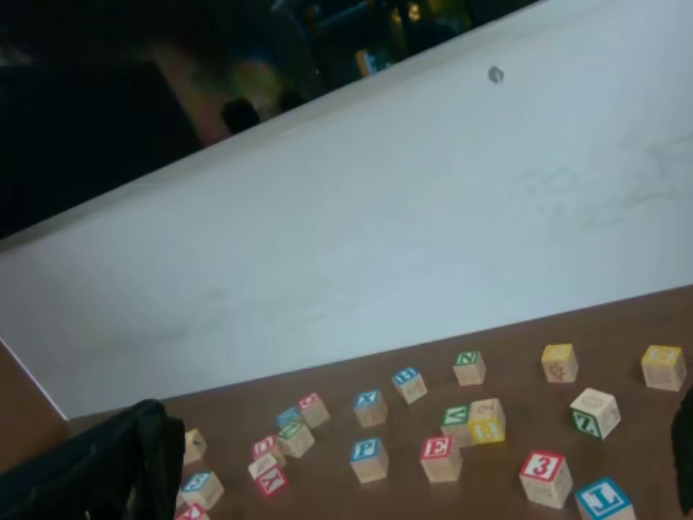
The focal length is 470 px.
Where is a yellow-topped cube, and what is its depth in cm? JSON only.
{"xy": [663, 360], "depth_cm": 46.0}
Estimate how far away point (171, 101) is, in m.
0.770
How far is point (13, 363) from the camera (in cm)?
96.1
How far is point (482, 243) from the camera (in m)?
0.656
